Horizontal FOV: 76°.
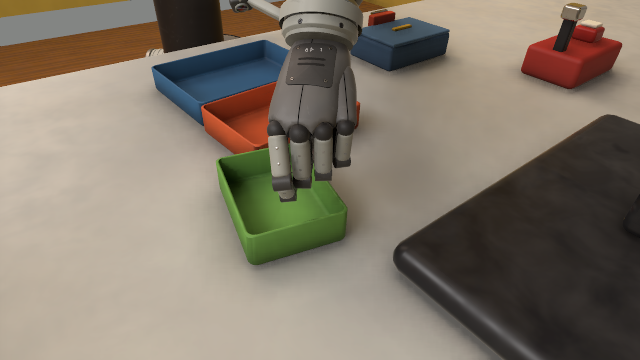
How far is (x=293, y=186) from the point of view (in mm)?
308

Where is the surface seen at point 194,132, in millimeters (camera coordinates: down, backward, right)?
(-59, -512, -156)

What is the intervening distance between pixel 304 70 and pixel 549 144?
36.5 centimetres

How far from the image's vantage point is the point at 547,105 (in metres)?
0.60

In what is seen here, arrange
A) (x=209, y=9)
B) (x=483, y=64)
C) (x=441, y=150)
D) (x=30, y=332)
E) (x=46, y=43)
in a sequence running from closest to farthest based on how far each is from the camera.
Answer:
(x=30, y=332)
(x=441, y=150)
(x=483, y=64)
(x=209, y=9)
(x=46, y=43)

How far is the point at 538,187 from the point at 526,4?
2.891 ft

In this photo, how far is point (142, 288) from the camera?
0.32 meters

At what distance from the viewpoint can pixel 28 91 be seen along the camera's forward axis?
1.939 ft

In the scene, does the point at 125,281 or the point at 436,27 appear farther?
the point at 436,27

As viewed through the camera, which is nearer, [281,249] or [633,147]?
[281,249]

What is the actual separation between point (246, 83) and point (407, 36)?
28.2cm

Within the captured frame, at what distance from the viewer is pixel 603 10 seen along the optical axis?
103.6cm

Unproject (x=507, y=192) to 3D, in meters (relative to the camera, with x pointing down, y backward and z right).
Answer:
(0.012, -0.382, 0.174)

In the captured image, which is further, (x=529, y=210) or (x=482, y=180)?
(x=482, y=180)

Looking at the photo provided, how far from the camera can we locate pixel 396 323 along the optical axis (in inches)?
11.90

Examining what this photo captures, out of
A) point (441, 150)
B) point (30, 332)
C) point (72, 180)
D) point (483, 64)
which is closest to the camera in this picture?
point (30, 332)

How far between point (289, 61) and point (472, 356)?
248 mm

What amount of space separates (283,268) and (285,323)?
0.171 feet

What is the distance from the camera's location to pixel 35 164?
449 millimetres

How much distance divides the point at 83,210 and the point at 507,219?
388mm

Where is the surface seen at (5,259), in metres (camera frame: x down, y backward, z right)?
(0.066, -0.341, -0.261)

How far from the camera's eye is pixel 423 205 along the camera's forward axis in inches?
16.16

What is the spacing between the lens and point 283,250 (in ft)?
1.12
